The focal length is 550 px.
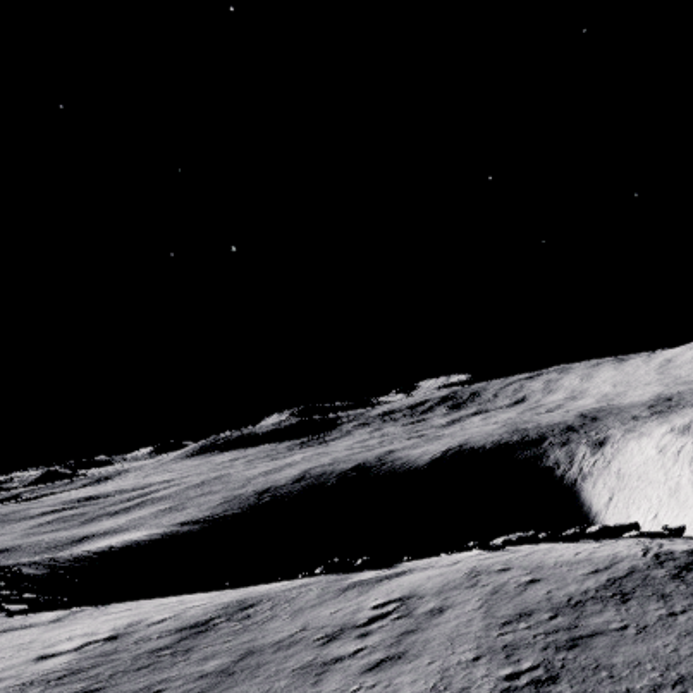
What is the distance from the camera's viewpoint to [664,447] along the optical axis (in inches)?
2876

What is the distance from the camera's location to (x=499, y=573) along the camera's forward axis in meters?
15.6

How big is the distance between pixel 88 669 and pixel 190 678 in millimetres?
4010

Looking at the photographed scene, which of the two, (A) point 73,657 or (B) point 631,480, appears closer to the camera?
(A) point 73,657

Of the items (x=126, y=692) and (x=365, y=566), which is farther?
(x=365, y=566)

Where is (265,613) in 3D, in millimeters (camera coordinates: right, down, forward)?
(-2451, 8422, 16466)

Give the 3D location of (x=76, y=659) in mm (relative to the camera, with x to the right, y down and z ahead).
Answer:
(-7815, 9309, 15906)

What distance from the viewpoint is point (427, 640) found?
11851 mm

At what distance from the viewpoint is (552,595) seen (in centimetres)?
1311

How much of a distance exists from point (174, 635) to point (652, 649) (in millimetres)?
13287

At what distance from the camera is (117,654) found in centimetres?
1558

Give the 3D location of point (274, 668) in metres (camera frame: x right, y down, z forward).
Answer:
(-1.66, 7.62, 12.20)

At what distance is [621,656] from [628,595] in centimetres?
323

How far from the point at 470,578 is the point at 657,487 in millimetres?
65538

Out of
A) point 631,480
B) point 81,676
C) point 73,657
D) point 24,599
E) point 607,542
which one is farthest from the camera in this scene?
point 631,480

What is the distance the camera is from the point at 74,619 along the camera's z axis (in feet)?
69.4

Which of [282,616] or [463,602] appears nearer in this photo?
[463,602]

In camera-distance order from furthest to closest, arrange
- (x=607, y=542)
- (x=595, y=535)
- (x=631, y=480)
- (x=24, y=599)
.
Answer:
1. (x=631, y=480)
2. (x=24, y=599)
3. (x=595, y=535)
4. (x=607, y=542)

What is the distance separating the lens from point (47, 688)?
14.1m

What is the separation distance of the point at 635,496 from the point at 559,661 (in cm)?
7155

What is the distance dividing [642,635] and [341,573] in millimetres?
13056

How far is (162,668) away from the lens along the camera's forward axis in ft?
45.2

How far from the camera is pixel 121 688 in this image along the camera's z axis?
13.0m
